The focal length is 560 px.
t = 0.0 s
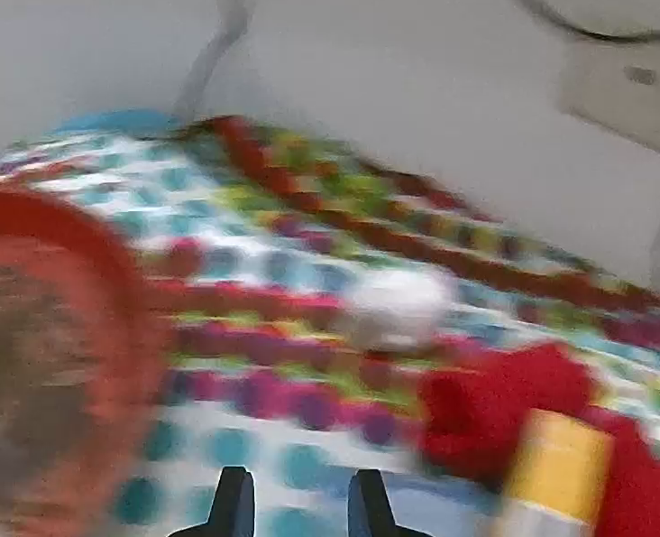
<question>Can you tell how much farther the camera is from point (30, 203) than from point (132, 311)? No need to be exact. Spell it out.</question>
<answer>five centimetres</answer>
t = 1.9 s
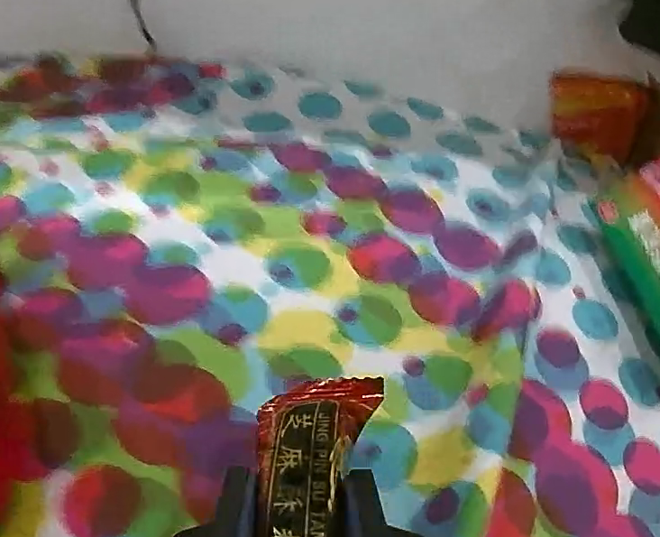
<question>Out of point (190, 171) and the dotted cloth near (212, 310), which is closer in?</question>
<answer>the dotted cloth near (212, 310)</answer>
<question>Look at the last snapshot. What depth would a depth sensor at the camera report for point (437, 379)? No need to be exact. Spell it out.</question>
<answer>eighteen centimetres</answer>
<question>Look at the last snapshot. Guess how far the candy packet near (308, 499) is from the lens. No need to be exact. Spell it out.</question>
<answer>ten centimetres</answer>
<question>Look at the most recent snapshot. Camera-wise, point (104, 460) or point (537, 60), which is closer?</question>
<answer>point (104, 460)</answer>
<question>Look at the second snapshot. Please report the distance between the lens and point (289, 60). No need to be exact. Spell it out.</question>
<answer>thirty-one centimetres</answer>
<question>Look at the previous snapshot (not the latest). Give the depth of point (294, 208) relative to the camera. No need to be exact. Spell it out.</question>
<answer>forty-one centimetres</answer>
